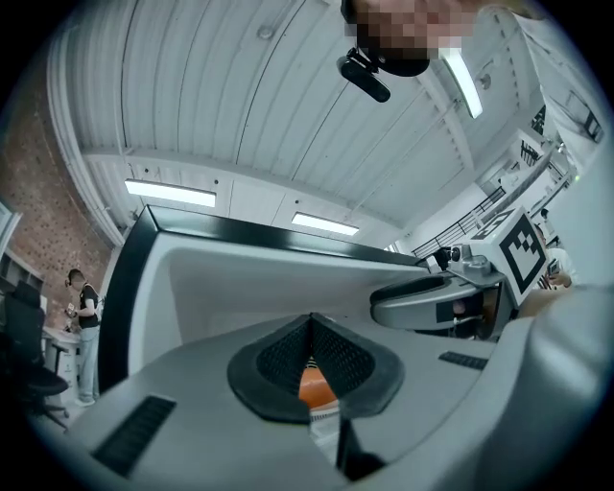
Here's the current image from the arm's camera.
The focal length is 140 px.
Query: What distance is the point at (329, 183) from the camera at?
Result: About 76.6 inches.
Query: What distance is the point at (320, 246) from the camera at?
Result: About 5.1 inches.
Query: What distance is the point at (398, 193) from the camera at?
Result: About 87.7 inches.
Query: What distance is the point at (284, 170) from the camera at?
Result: About 66.1 inches.
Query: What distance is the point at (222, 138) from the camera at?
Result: About 46.9 inches.
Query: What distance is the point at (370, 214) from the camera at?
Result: About 97.5 inches.
